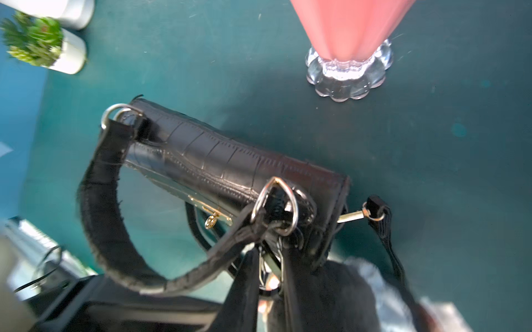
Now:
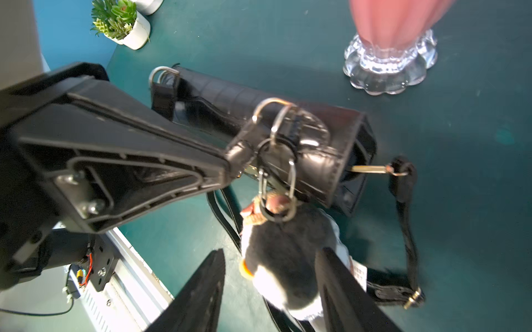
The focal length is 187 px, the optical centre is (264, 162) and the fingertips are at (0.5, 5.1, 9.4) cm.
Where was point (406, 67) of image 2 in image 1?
[366, 71]
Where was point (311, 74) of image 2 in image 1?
[275, 84]
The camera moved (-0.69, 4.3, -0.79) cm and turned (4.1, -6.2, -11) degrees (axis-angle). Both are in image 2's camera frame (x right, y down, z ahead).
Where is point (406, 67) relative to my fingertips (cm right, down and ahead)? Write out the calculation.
Match in image 1: (366, 71)
Lens distortion: small
Without the rotation = (366, 71) rotated by (-4.1, 6.2, 11) degrees = (406, 105)
Disparity in y = 105 − 67 = 38 px
Pixels from centre = 105 − 162 = -57 px
Depth = (focal length × move down − pixels from centre × move ahead) / disparity = (187 × 4.3 − (-57) × (-0.79)) / 38 = (804.1 − 45.03) / 38 = 759.07 / 38 = 20.0 cm
Right of the camera ≈ 15.3 cm
Down from the camera ≈ -9.5 cm
From the fingertips = (right, down, depth) − fingertips = (15.3, -9.5, 20.0) − (0.5, 5.1, 9.4) = (14.8, -14.6, 10.6) cm
Is that point where the fingertips would close? no
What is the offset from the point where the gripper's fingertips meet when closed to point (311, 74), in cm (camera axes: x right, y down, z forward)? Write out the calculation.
Match in image 1: (275, 84)
Lens distortion: small
Without the rotation = (275, 84) rotated by (-4.1, 6.2, 11) degrees = (308, 103)
Disparity in y = 103 − 74 = 29 px
Pixels from centre = 103 − 162 = -59 px
Depth = (focal length × move down − pixels from centre × move ahead) / disparity = (187 × 4.3 − (-59) × (-0.79)) / 29 = (804.1 − 46.61) / 29 = 757.49 / 29 = 26.1 cm
Right of the camera ≈ 6.5 cm
Down from the camera ≈ -11.5 cm
From the fingertips = (right, down, depth) − fingertips = (6.5, -11.5, 26.1) − (0.5, 5.1, 9.4) = (6.0, -16.6, 16.7) cm
Is that point where the fingertips would close? no
